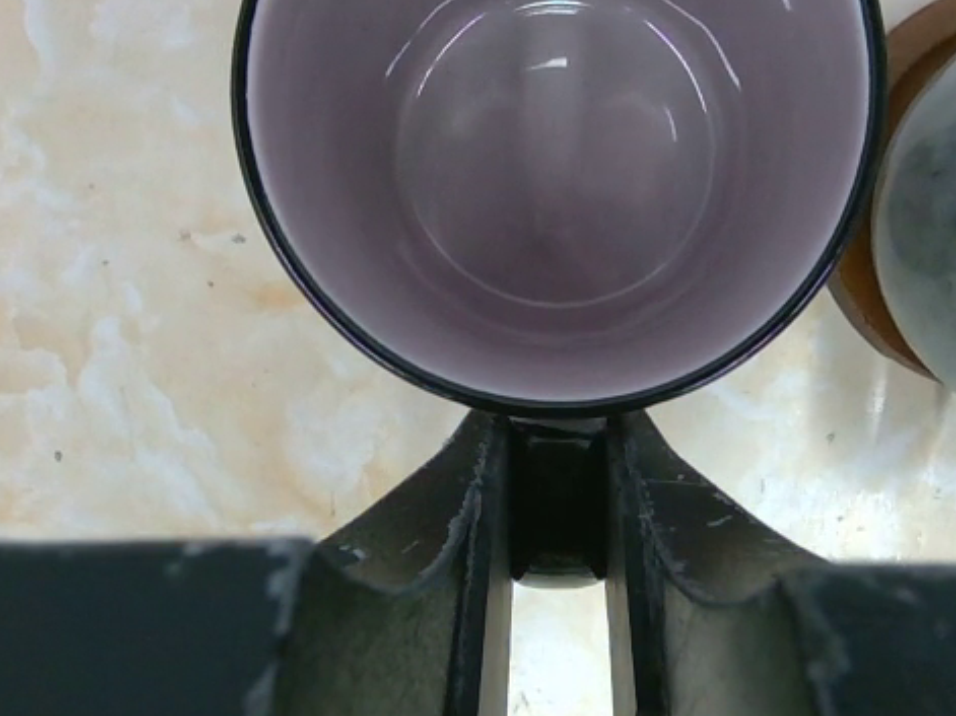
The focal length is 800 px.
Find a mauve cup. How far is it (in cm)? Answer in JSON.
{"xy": [559, 59], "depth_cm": 16.2}
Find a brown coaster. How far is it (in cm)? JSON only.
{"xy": [946, 25], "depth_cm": 20.1}
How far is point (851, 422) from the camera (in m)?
0.216
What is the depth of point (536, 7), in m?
0.154
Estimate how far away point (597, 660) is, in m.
0.217
